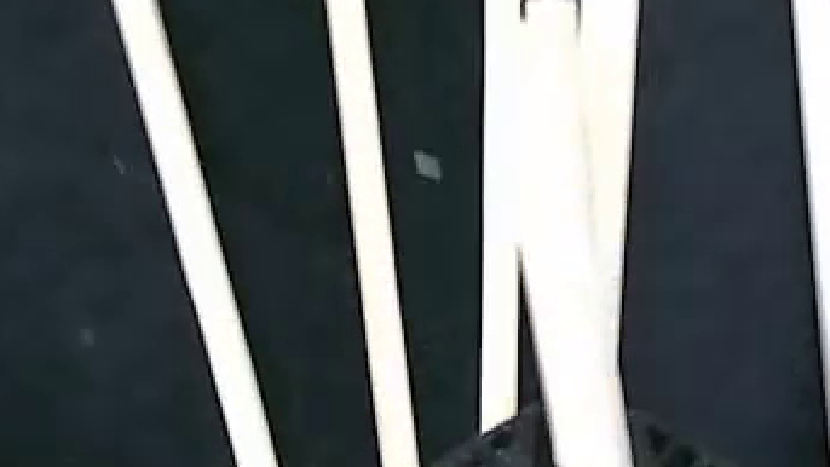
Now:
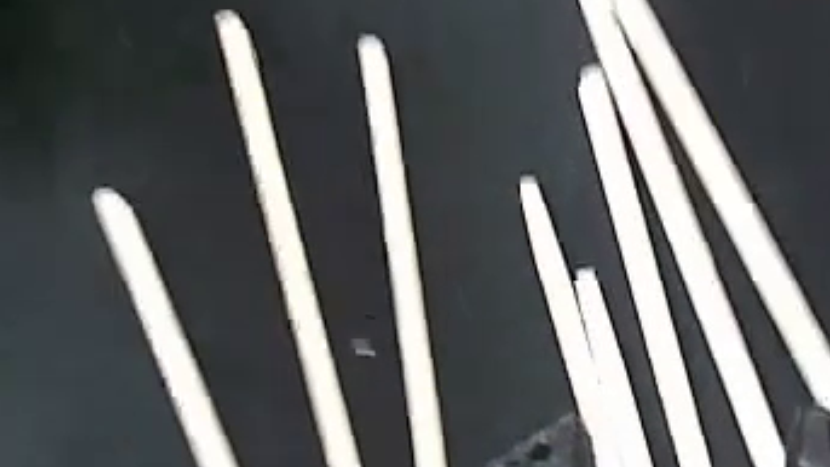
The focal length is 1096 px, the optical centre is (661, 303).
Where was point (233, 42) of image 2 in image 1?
out of view
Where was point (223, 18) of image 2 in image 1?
out of view
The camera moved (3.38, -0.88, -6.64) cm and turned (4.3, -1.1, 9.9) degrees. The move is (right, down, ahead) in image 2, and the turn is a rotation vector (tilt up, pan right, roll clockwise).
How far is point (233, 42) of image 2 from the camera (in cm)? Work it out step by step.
Same point in image 1: out of view, so can't triangulate
Depth ≈ 25.0 cm
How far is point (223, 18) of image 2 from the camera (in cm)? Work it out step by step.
Same point in image 1: out of view, so can't triangulate
Depth ≈ 25.1 cm
